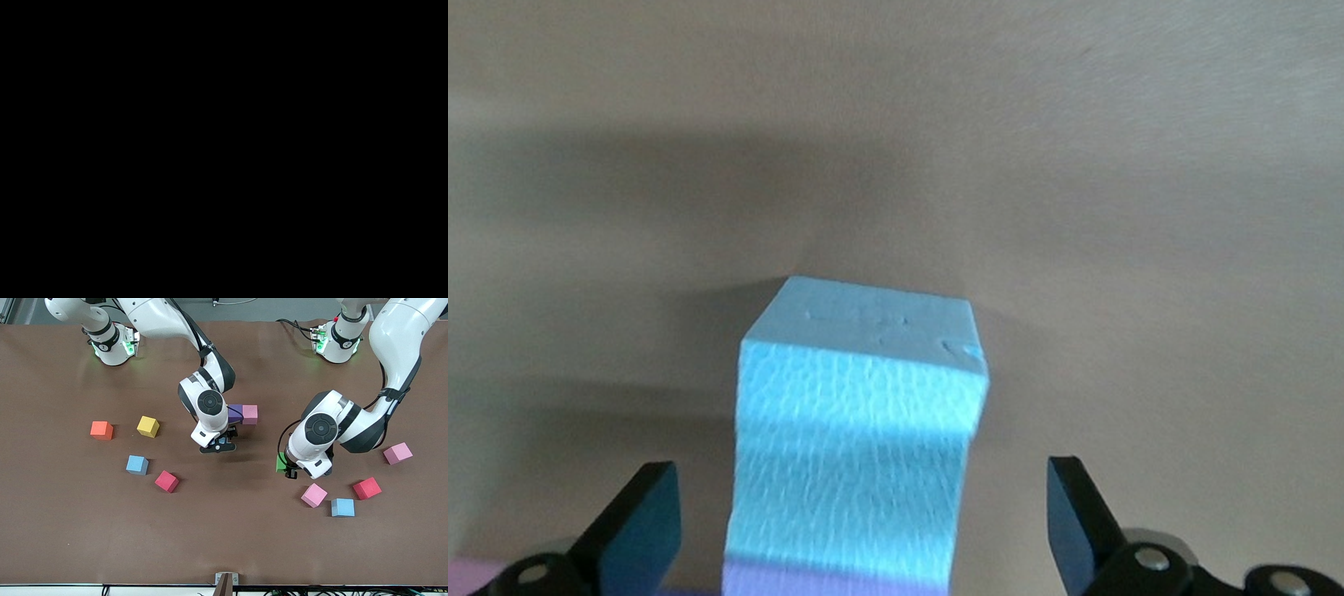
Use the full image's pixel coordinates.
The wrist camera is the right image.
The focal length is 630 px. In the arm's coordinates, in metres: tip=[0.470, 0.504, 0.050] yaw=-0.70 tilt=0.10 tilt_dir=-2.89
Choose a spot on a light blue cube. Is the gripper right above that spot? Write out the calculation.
Light blue cube: pixel (861, 419)
Where the gripper would land: (863, 470)
Error right in the picture ≈ 0.002 m
Error up in the picture ≈ 0.021 m
Picture right, in the arm's axes = (cos(yaw), sin(yaw)) = (cos(-0.70), sin(-0.70)) = (0.765, -0.644)
Picture up, in the arm's axes = (-sin(yaw), cos(yaw)) = (0.644, 0.765)
Move = error right × picture right + error up × picture up = 0.002 × (0.765, -0.644) + 0.021 × (0.644, 0.765) = (0.015, 0.015) m
Goal = tip + move = (0.470, 0.504) + (0.015, 0.015) = (0.485, 0.519) m
Length of the move = √(0.015² + 0.015²) = 0.021 m
Lined up (within 0.02 m)? 0.021 ≥ 0.02, so no
